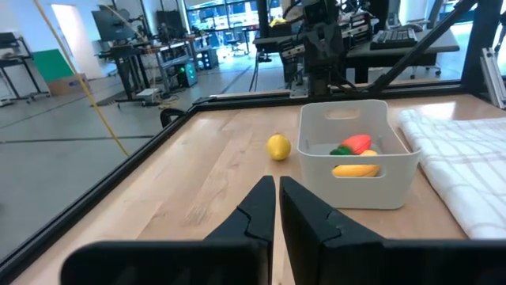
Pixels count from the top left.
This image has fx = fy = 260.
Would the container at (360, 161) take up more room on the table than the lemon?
yes
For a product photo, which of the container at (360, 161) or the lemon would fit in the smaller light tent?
the lemon
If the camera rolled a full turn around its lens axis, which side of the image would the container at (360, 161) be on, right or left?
right
